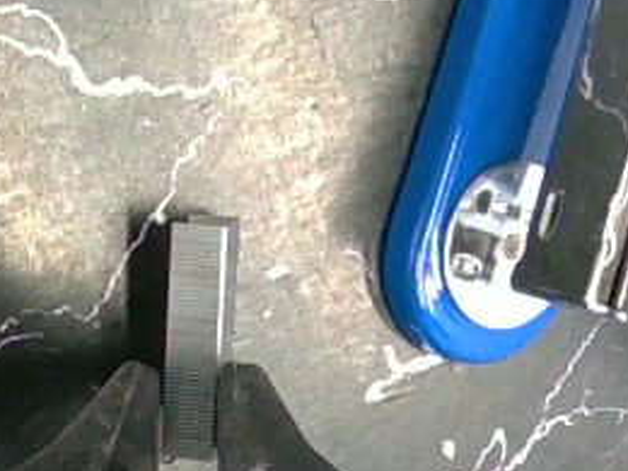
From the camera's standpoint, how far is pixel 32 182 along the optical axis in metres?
0.143

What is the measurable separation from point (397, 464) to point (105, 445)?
0.085 meters

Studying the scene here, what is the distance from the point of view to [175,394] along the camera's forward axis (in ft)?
0.493

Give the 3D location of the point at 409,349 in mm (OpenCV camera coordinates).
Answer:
(16, 20, 183)

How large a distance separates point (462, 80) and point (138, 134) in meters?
0.054

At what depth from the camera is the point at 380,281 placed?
177 mm

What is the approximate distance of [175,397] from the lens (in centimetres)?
15.0

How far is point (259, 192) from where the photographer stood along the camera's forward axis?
162 millimetres

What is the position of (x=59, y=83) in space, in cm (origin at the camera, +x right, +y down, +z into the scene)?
(-3.5, -2.1, 14.3)

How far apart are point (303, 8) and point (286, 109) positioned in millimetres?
16

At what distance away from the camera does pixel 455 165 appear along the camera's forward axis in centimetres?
17.2

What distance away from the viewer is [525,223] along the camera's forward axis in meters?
0.171

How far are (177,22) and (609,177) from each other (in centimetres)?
6.8

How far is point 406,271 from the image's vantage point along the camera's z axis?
17.3 centimetres

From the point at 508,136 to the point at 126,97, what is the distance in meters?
0.064

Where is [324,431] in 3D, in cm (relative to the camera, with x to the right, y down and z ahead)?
(0.2, 3.3, 17.6)

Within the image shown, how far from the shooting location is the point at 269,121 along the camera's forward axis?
16.2 cm

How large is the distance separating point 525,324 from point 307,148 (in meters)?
0.051
